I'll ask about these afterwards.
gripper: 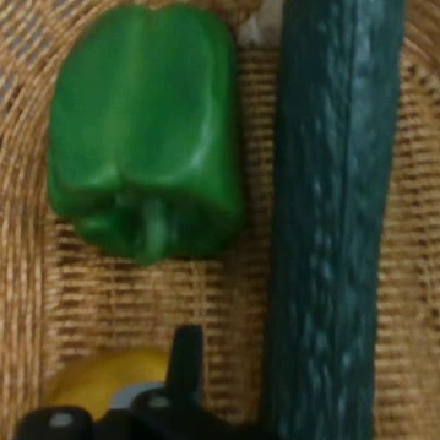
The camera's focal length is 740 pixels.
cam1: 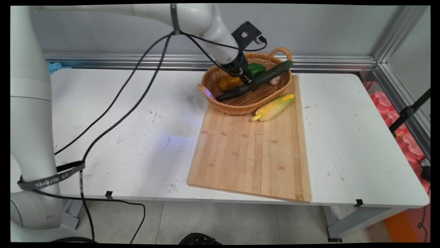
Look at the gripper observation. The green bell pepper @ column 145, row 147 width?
2.4 in
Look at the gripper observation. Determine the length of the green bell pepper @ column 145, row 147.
3.5 in
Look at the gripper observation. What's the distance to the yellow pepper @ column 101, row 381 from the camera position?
9.0 in
